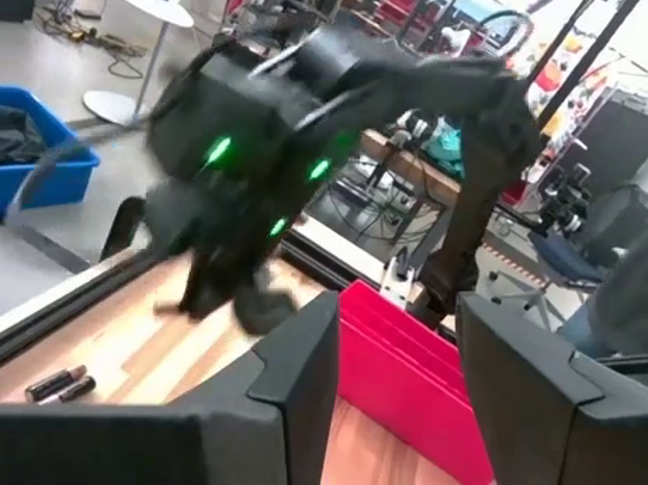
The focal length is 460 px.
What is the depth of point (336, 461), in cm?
49.5
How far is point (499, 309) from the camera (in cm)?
9.2
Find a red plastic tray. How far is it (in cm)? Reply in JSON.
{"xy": [402, 384], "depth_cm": 52.0}
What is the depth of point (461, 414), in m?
0.511
